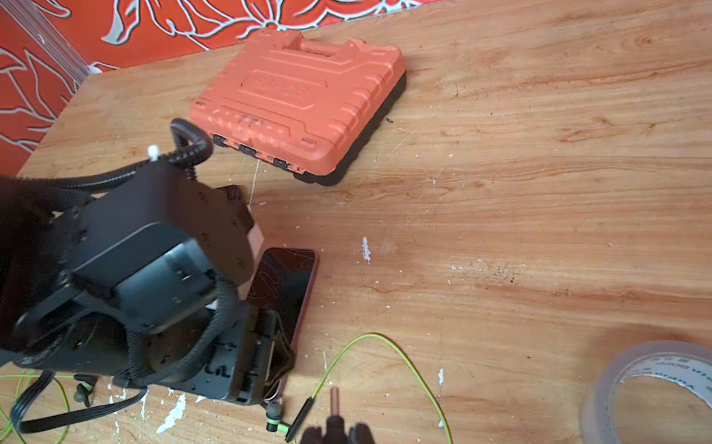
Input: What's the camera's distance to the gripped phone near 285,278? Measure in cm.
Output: 39.8 cm
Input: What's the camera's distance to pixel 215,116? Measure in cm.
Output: 50.0 cm
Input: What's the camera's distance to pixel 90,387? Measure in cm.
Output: 39.1 cm
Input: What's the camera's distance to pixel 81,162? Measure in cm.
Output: 65.0 cm
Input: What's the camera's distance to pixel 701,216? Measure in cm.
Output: 32.8 cm
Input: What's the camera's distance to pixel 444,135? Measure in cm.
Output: 45.1 cm
